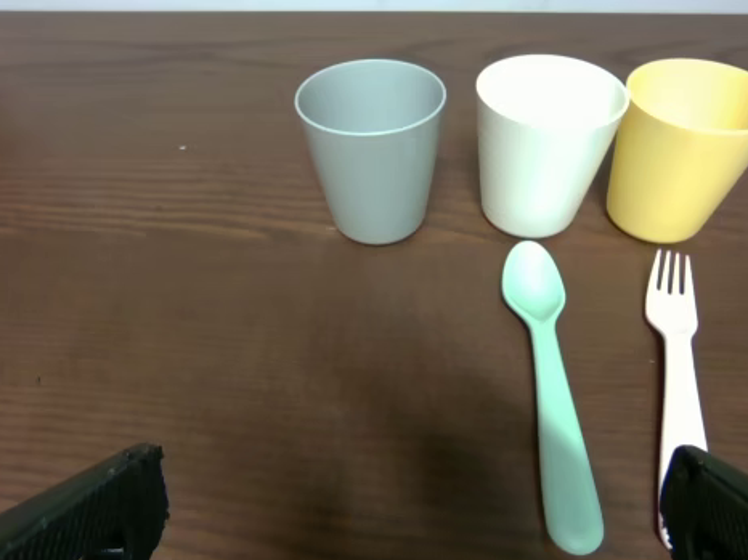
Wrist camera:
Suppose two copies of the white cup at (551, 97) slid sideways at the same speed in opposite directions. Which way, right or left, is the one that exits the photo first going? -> right
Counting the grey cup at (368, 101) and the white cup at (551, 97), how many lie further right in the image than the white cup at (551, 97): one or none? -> none
